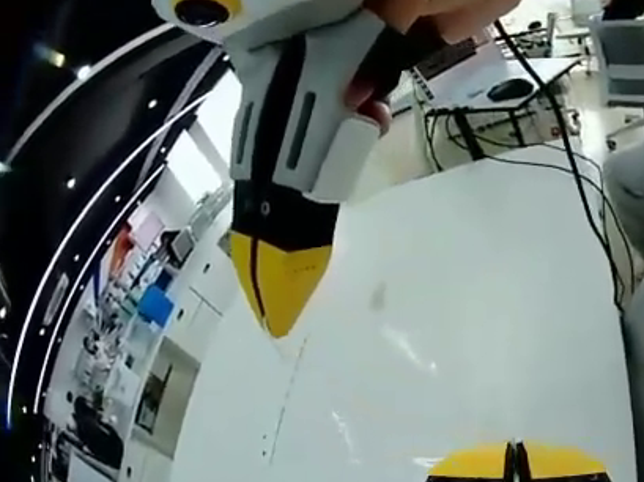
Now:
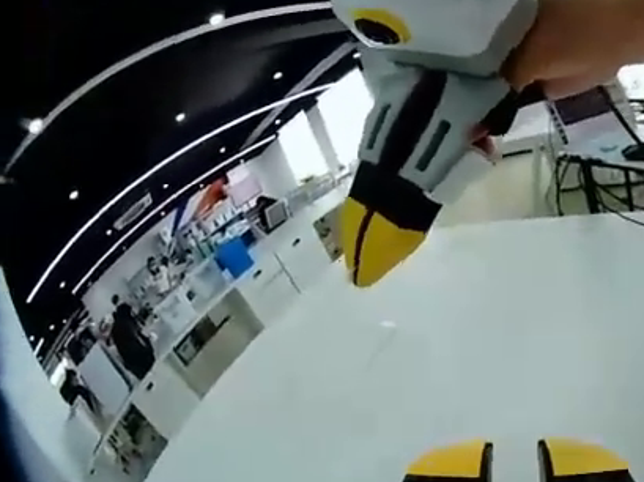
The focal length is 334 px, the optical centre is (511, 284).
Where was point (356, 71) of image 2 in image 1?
[229, 73]
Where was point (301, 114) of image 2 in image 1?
[184, 133]
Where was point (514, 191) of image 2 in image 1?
[404, 150]
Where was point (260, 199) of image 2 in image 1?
[164, 235]
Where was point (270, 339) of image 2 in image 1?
[210, 373]
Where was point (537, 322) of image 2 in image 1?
[434, 289]
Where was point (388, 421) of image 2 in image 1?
[324, 428]
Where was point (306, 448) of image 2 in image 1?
[268, 478]
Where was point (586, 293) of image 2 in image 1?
[476, 247]
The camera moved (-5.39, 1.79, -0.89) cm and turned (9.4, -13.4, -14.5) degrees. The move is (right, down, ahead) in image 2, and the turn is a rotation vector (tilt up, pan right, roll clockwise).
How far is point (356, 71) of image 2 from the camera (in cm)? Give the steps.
Same point in image 1: (229, 73)
Lens distortion: too large to triangulate
Estimated depth ≈ 422.2 cm
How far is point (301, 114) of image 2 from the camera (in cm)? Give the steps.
Same point in image 1: (184, 133)
Lens distortion: too large to triangulate
Estimated depth ≈ 481.0 cm
